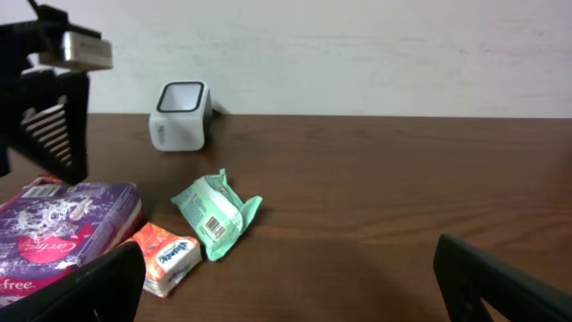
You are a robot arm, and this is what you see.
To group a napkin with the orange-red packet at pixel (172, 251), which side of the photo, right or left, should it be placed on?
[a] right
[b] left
b
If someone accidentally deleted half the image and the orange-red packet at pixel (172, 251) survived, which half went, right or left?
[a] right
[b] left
a
